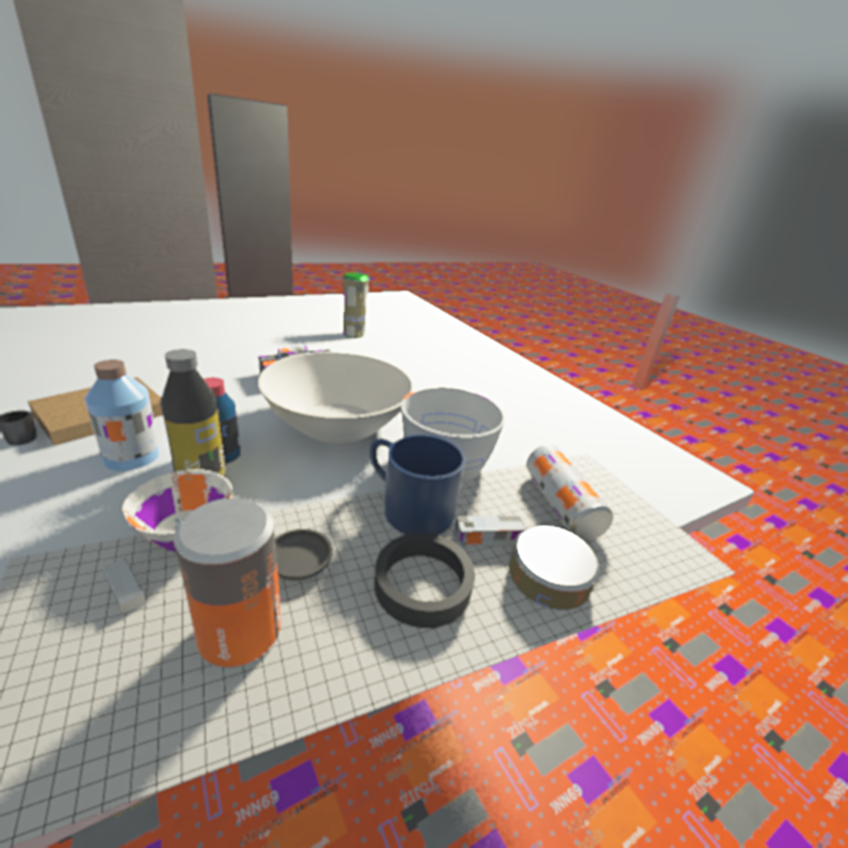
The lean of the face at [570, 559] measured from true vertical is 90 degrees.
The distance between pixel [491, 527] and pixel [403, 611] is 0.14 metres.
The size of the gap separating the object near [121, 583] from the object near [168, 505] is 0.02 metres.
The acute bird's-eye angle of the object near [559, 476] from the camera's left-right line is 77 degrees.
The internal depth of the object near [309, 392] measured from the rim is 0.07 metres.
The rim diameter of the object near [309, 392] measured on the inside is 0.21 metres.
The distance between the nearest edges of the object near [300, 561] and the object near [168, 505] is 0.05 metres.
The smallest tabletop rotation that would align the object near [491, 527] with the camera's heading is 78 degrees.
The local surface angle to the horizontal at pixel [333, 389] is 46 degrees.
